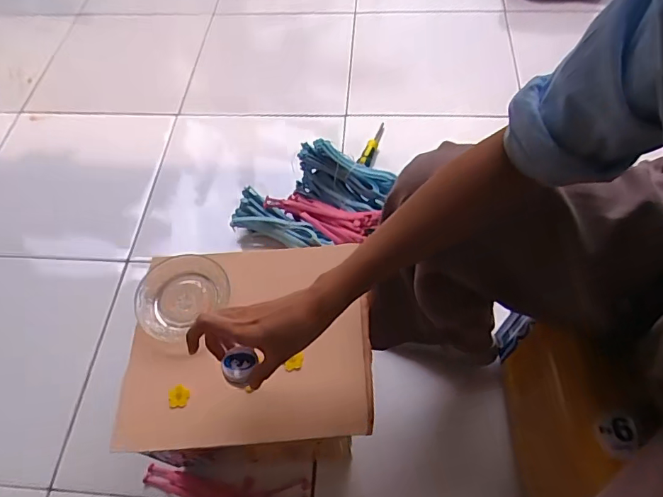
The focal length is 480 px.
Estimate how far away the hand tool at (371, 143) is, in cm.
101.1
